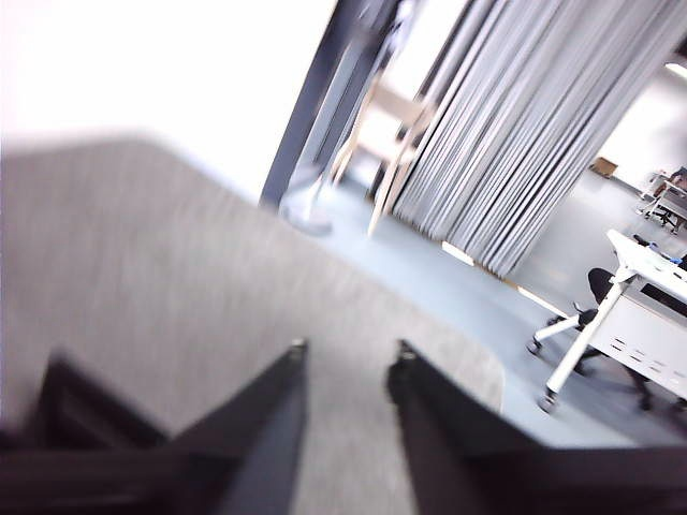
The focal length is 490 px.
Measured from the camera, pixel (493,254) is eleven feet away.
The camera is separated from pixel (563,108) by nine feet.
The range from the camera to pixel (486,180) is ten feet.
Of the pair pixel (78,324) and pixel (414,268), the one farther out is pixel (414,268).
